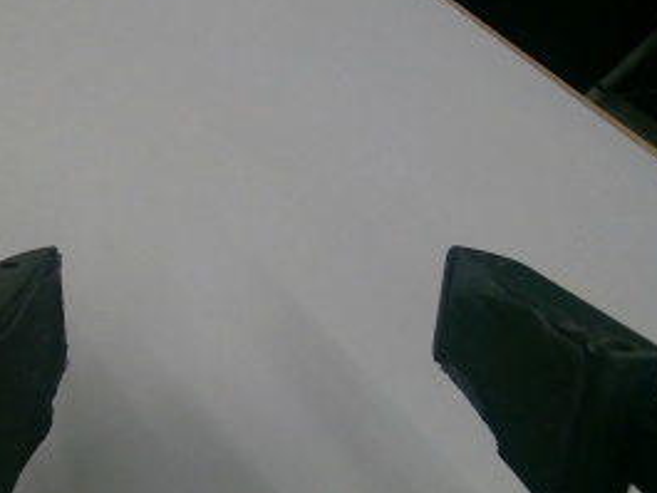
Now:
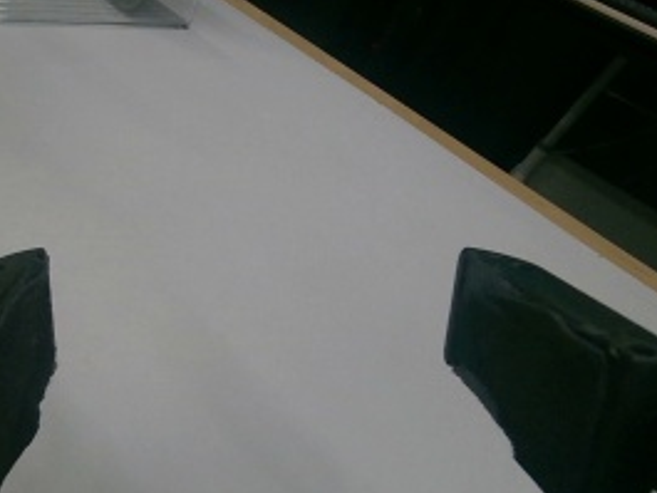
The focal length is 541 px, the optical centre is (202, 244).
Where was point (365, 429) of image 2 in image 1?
hidden
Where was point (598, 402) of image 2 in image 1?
on the gripper
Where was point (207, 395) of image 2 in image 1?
[300, 320]
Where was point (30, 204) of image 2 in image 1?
[88, 89]
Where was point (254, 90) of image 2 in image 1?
out of view
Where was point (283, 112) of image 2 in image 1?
[360, 13]
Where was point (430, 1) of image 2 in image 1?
out of view
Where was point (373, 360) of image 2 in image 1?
hidden
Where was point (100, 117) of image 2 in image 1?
[160, 0]
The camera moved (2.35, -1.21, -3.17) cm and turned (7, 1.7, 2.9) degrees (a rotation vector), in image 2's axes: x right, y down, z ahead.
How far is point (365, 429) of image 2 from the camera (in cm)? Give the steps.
In image 1: hidden, so can't triangulate
Estimated depth ≈ 19.6 cm
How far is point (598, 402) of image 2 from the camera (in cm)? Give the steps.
In image 1: it moves with the camera, so can't triangulate
Estimated depth ≈ 6.4 cm
